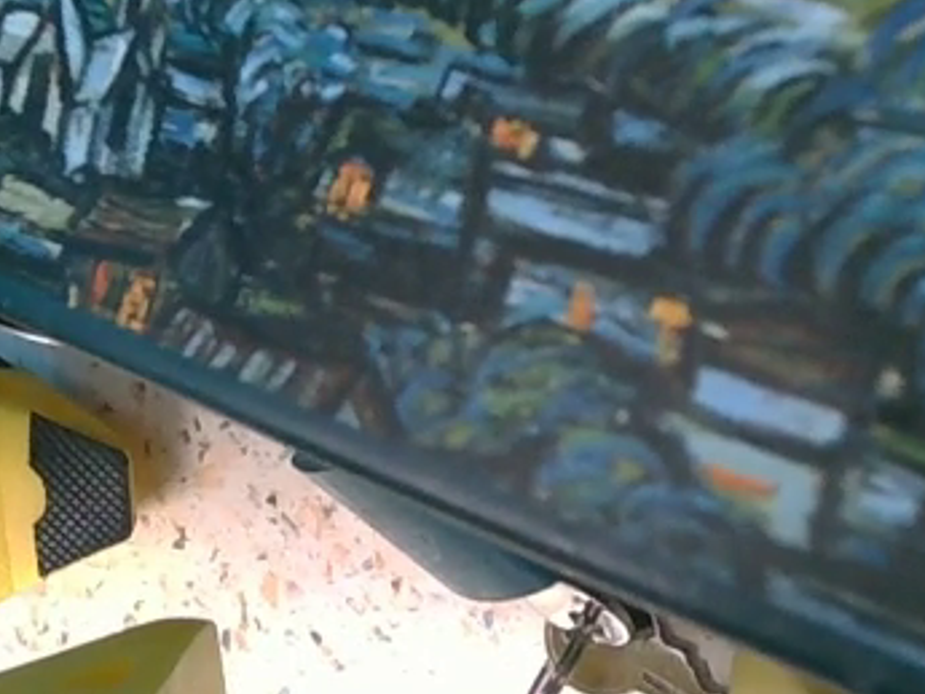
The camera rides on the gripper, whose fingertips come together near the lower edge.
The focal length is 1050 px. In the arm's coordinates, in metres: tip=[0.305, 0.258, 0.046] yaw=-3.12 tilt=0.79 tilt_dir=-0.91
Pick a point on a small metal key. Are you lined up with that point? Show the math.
Small metal key: at (660, 657)
Spot straight below the gripper: (628, 613)
Error right in the picture ≈ 0.003 m
Error up in the picture ≈ -0.004 m
Picture right, in the arm's axes = (cos(yaw), sin(yaw)) = (cos(-3.12), sin(-3.12)) = (-1.000, -0.022)
Picture up, in the arm's axes = (-sin(yaw), cos(yaw)) = (0.022, -1.000)
Move = error right × picture right + error up × picture up = 0.003 × (-1.000, -0.022) + (-0.004) × (0.022, -1.000) = (-0.003, 0.004) m
New position = tip + move = (0.305, 0.258) + (-0.003, 0.004) = (0.302, 0.262) m
Length of the move = √((-0.003)² + 0.004²) = 0.005 m
Lined up (within 0.02 m)? 0.005 < 0.02, so yes
